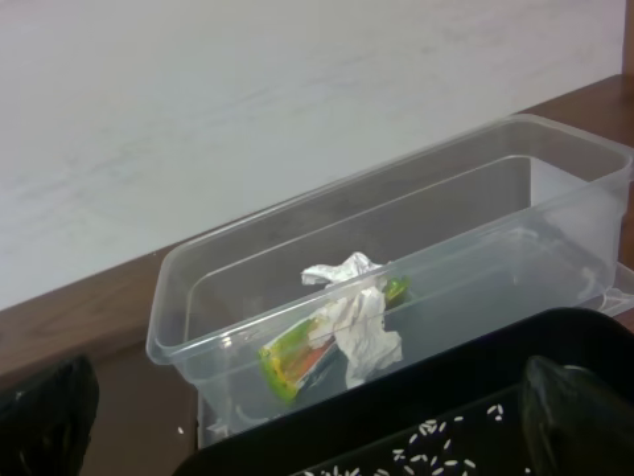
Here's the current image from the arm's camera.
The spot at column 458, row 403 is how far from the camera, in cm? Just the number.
26.7
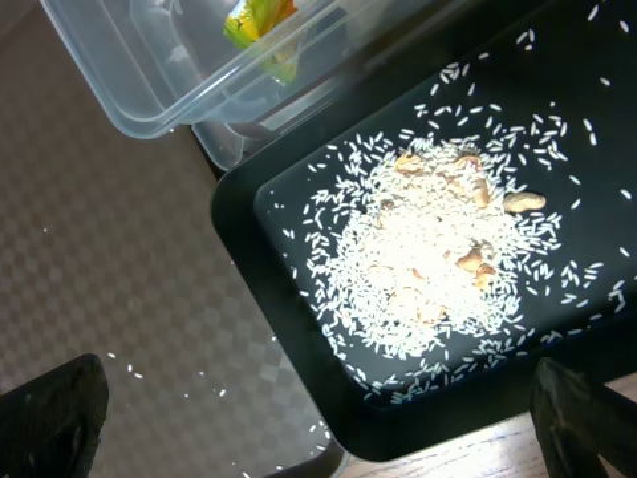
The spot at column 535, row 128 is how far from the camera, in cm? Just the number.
23.1
